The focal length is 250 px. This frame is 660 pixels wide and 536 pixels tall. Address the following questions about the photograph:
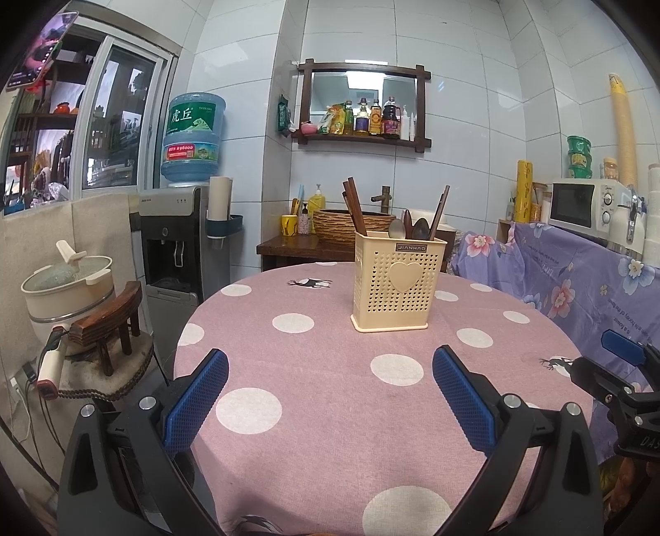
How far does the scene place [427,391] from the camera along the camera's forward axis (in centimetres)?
26.4

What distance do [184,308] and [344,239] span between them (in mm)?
721

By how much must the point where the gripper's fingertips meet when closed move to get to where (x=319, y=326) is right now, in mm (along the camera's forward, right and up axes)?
(285, -17, -48)

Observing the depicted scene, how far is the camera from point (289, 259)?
1.064 meters

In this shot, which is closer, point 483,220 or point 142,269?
point 142,269

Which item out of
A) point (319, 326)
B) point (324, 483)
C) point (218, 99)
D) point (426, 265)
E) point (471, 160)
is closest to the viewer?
point (324, 483)

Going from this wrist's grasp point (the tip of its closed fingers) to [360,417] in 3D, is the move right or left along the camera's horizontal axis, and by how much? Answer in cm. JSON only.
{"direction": "right", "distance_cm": 3.1}

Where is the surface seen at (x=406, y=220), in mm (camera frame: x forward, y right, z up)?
(415, 131, 97)

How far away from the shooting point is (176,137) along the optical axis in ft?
2.431

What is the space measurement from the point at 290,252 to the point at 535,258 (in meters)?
1.131

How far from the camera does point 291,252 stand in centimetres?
101.9

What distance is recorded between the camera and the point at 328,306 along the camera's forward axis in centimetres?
49.4

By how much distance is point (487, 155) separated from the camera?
1175mm

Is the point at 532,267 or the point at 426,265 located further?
the point at 532,267

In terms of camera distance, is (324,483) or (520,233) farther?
(520,233)

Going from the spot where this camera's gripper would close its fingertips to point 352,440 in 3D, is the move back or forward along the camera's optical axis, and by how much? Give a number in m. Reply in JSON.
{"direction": "forward", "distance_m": 0.070}

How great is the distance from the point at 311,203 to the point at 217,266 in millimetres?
608

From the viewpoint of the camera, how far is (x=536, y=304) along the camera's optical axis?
2.721 feet

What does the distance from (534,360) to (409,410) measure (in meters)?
0.257

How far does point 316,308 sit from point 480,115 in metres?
1.527

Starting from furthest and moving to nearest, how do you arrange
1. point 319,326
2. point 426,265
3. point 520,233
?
point 520,233
point 319,326
point 426,265

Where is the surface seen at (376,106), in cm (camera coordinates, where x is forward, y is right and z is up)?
(112.8, 24.8, 92.2)

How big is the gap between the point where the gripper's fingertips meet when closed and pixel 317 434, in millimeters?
138

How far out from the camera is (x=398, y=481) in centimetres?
15.3

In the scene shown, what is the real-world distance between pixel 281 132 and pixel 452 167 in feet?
3.140

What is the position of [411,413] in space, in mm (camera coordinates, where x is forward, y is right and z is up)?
(233, 87, -146)

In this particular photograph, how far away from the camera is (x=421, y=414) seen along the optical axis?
23.1 cm
